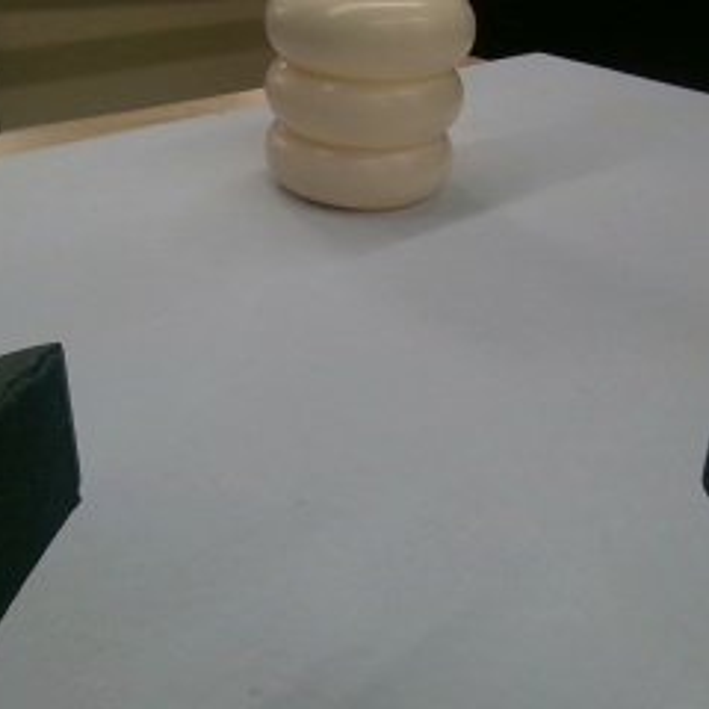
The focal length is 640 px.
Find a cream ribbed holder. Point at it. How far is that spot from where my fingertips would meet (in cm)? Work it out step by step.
Where the fingertips would meet: pixel (379, 366), depth ≈ 11.2 cm
Cream ribbed holder: pixel (361, 81), depth ≈ 29.7 cm
Ahead = object depth - fingertip depth = 29.7 - 11.2 = 18.5 cm
Right of the fingertips ≈ 0.8 cm
Down from the fingertips ≈ -12.9 cm
Total distance = sqrt(ahead^2 + right^2 + down^2) = sqrt(18.5^2 + 0.8^2 + (-12.9)^2) = 22.6 cm
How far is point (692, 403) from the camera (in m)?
0.223
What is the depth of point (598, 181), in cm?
38.7
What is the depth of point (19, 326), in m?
0.242
